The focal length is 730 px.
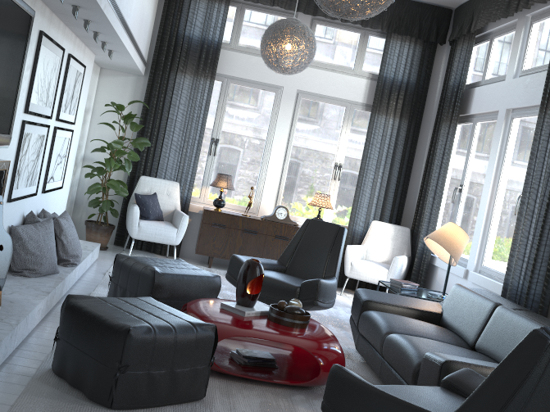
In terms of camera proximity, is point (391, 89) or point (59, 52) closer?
point (59, 52)

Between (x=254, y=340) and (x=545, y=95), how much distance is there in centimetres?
291

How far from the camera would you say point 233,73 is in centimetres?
801

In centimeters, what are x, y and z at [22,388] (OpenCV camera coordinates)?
(-111, 80, 317)

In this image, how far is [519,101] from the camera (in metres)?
6.29

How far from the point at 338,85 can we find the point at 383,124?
2.19 ft

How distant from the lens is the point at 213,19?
25.8 feet

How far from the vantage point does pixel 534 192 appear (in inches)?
216

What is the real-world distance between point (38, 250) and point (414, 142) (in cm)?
474

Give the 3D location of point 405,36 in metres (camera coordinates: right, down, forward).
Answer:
(1.44, -1.88, 8.06)

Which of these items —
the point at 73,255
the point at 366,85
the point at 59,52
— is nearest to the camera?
the point at 59,52

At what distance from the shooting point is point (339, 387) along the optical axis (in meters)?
2.85

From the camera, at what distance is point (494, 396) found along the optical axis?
8.16ft

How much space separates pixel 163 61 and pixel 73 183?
1.63 metres

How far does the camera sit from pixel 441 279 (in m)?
7.31

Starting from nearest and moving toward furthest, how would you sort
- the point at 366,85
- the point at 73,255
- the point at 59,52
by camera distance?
the point at 59,52, the point at 73,255, the point at 366,85

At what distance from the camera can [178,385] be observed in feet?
11.0

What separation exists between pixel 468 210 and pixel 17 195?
170 inches

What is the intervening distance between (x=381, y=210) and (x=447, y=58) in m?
1.89

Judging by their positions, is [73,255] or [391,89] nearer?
[73,255]

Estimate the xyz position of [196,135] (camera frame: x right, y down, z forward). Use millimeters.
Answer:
(-863, -773, 7908)

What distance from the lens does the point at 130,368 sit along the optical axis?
3144 millimetres

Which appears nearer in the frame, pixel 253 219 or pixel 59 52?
pixel 59 52
